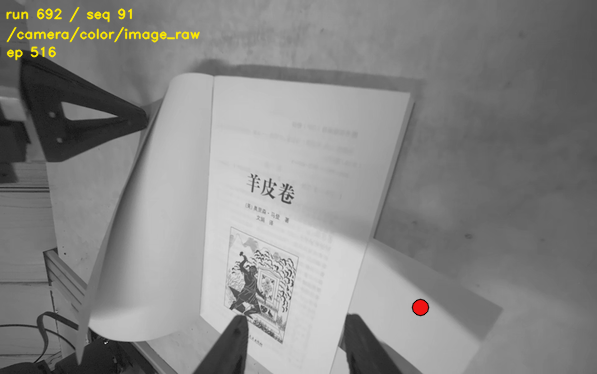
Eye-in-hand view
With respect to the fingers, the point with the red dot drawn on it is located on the right.
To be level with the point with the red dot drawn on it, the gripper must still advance 1.9 cm.
